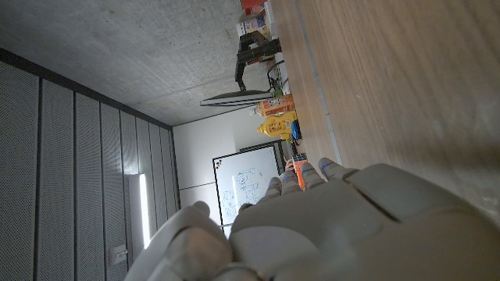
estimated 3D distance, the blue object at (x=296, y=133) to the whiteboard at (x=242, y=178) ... 140.9 cm.
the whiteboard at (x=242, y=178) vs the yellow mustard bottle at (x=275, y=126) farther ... The whiteboard.
